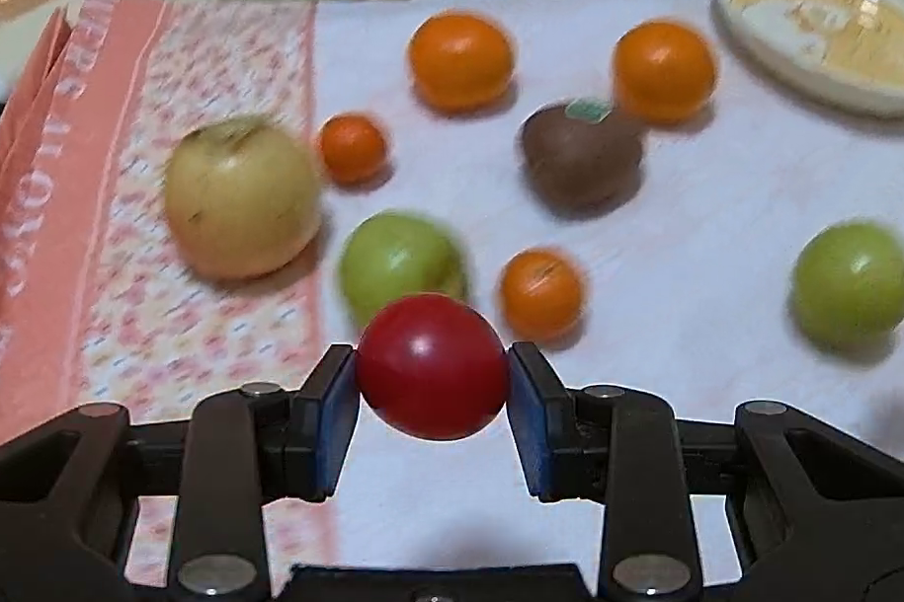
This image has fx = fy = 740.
Prompt: At a constant speed, which of the red tomato seen at x=431, y=364 or the green apple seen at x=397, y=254 would the camera reach sooner if heading straight for it?
Response: The red tomato.

Prompt: If a photographer sorted just the green apple and the red tomato seen at x=431, y=364 into near and far layers, would the green apple go in the background or the foreground?
Response: The background.

Prompt: Does a band rising from the image's bottom edge touch the red tomato seen at x=431, y=364 before it touches the green apple?
Response: Yes.

